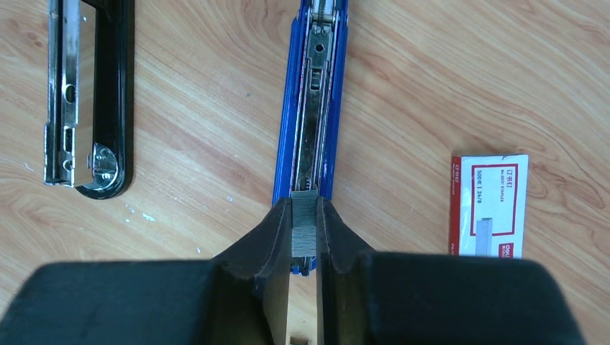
The straight-line distance between the point at <275, 144> and the open blue stapler at <316, 108> is 2 inches.
Depth comparison of the point at <307, 108> and the white-and-red staple box at <489, 205>: the farther is the white-and-red staple box at <489, 205>.
Seen from the camera, the open blue stapler at <316, 108> lies at a depth of 6 inches.
Out of the grey staple strip at <303, 231> and the point at <219, 157>, closest to the camera is the grey staple strip at <303, 231>.
